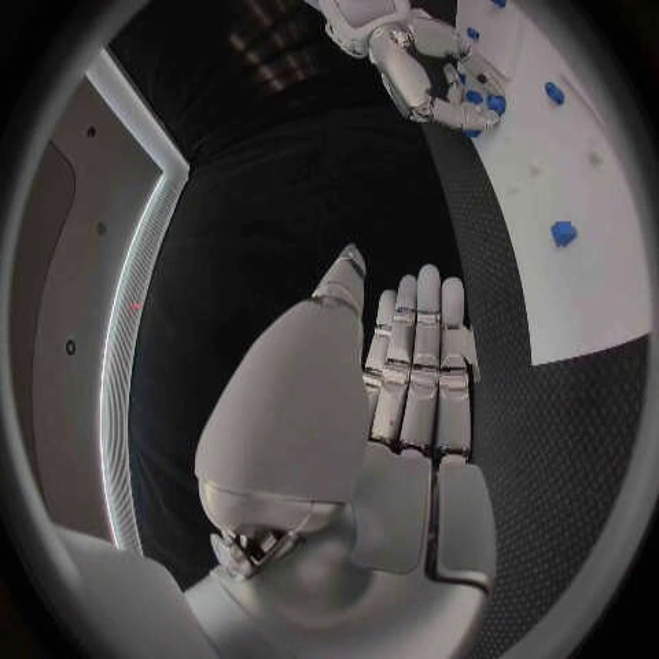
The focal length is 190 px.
Q: Between pixel (x=184, y=231) and pixel (x=257, y=243), what's closest to the camera?
A: pixel (x=257, y=243)
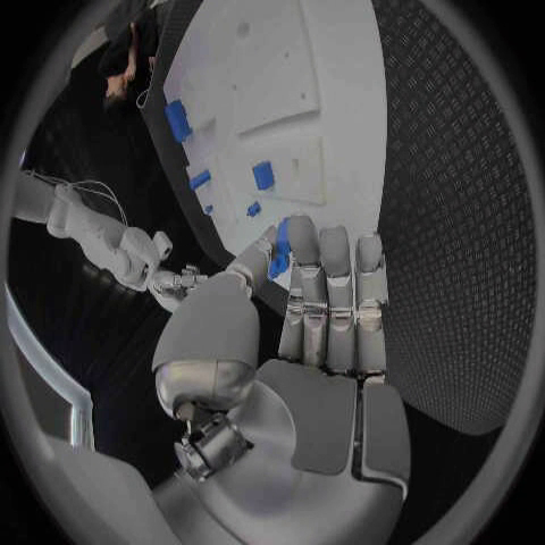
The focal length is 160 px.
Q: Between pixel (x=332, y=215) and pixel (x=174, y=211), what's closest to the camera?
A: pixel (x=332, y=215)
